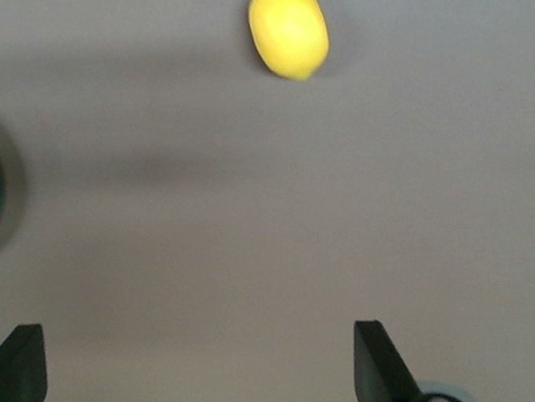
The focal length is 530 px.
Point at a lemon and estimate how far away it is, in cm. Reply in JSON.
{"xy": [288, 23], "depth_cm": 41.4}
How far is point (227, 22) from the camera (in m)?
0.470
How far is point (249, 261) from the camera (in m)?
0.534
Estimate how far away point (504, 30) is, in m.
0.461
